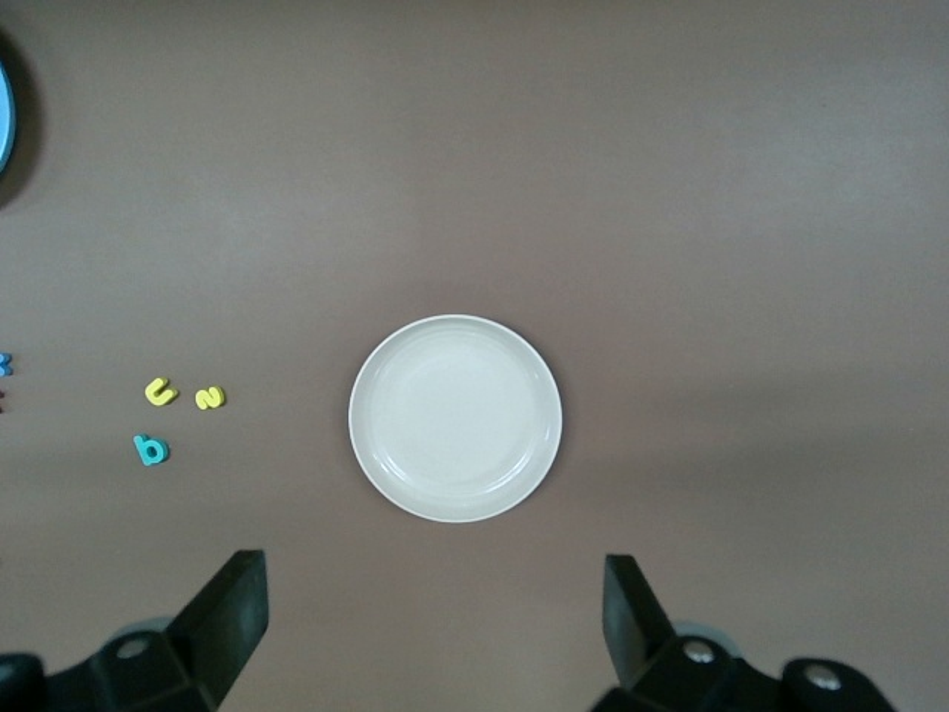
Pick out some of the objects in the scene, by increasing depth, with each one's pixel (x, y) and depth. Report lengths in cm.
1. white plate: [452, 417], 55.3 cm
2. yellow letter: [212, 398], 55.8 cm
3. yellow letter: [157, 392], 56.0 cm
4. blue letter: [151, 451], 57.1 cm

